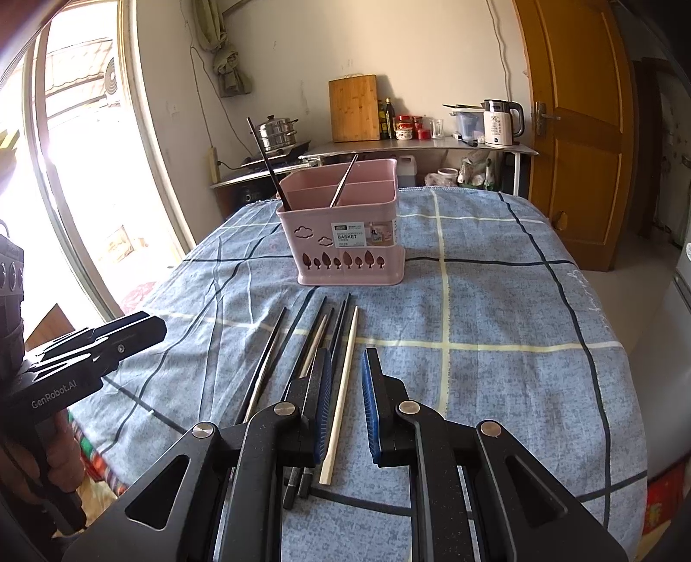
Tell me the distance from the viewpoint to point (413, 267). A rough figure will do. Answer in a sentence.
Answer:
The range from the camera to point (413, 267) is 0.35m.
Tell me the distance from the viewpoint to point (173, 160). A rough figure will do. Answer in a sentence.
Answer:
The range from the camera to point (173, 160) is 1.15m.
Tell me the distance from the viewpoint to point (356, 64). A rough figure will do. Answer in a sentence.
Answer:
The range from the camera to point (356, 64) is 1.20m.
